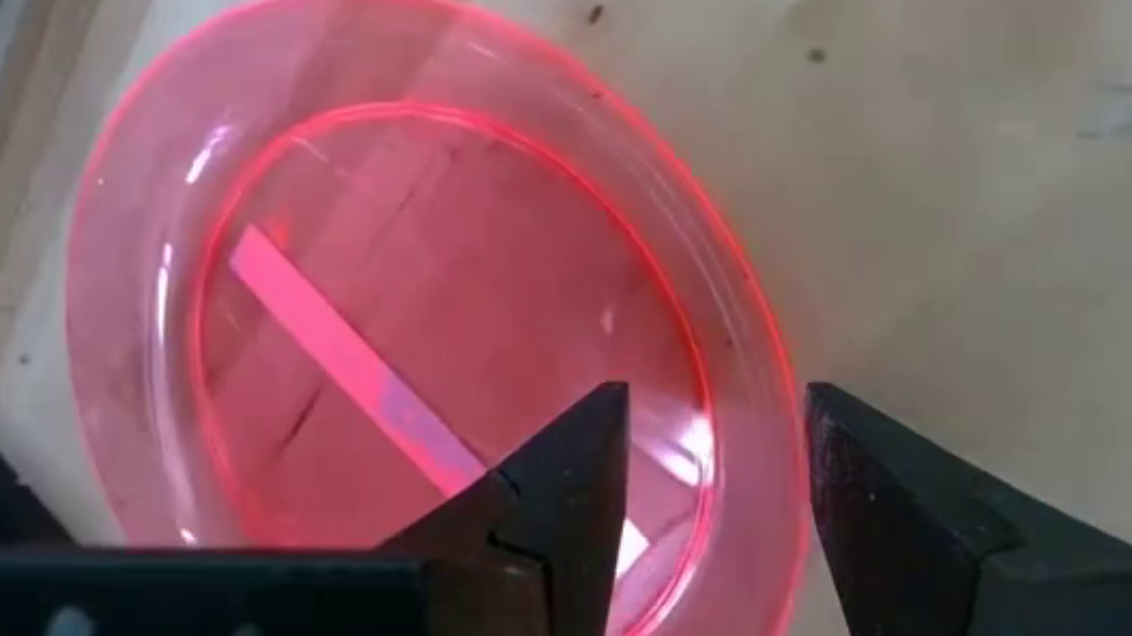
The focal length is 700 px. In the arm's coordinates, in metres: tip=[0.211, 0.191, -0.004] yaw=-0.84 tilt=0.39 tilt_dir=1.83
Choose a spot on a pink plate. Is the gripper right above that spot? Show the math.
Pink plate: pixel (402, 288)
Where the gripper would land: (739, 398)
Error right in the image: about -0.066 m
Error up in the image: about 0.015 m
Image right, in the arm's axes = (cos(yaw), sin(yaw)) = (cos(-0.84), sin(-0.84)) = (0.667, -0.745)
Image up, in the arm's axes = (-sin(yaw), cos(yaw)) = (0.745, 0.667)
Move = error right * image right + error up * image up = -0.066 * (0.667, -0.745) + 0.015 * (0.745, 0.667) = (-0.033, 0.059) m
Target = tip + move = (0.211, 0.191) + (-0.033, 0.059) = (0.178, 0.250) m
Distance to move = sqrt((-0.033)^2 + 0.059^2) = 0.068 m
Lined up (within 0.02 m)? 0.068 >= 0.02, so no
